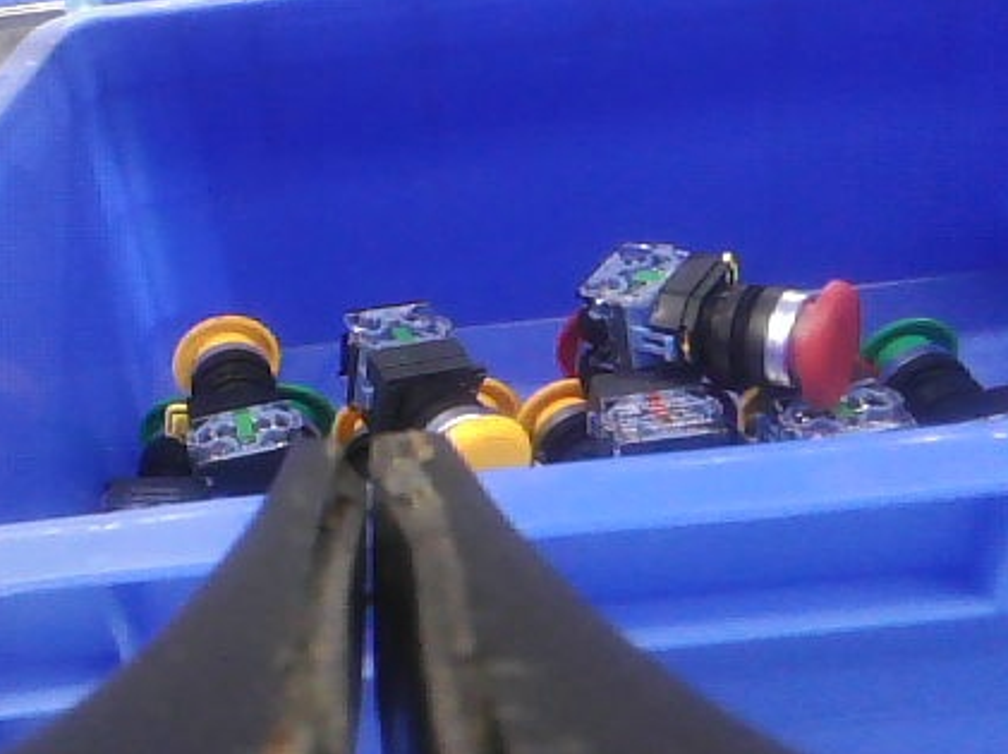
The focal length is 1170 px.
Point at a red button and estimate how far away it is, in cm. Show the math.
Pixel: (822, 338)
Edge pixels: (824, 286), (824, 408)
Size in the image = 408 - 286 = 122 px
Real size ~ 3.7 cm
Depth = focal length * real size / size in the image = 1170 * 3.7 / 122 = 35.5 cm
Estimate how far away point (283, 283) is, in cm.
50.1
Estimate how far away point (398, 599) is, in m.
0.098
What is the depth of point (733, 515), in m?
0.165
